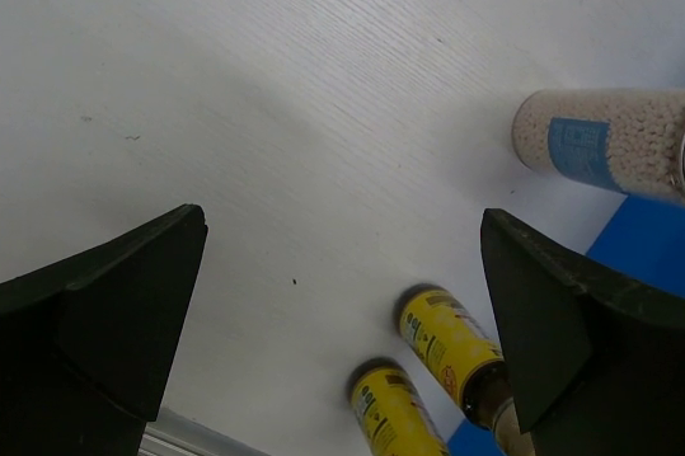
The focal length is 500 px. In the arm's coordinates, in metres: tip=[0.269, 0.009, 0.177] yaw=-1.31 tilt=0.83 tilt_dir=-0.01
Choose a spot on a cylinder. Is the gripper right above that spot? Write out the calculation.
Cylinder: pixel (397, 424)
Going straight down, the gripper lands at: (276, 164)
Gap right in the image ≈ 0.057 m
Gap up in the image ≈ -0.142 m
Image right, in the arm's axes = (cos(yaw), sin(yaw)) = (cos(-1.31), sin(-1.31)) = (0.258, -0.966)
Image up, in the arm's axes = (-sin(yaw), cos(yaw)) = (0.966, 0.258)
Move = gap right * image right + gap up * image up = 0.057 * (0.258, -0.966) + (-0.142) * (0.966, 0.258) = (-0.122, -0.092) m
New position = tip + move = (0.269, 0.009) + (-0.122, -0.092) = (0.147, -0.083) m
Length of the move = sqrt((-0.122)^2 + (-0.092)^2) = 0.153 m
Lined up (within 0.02 m)? 0.153 >= 0.02, so no
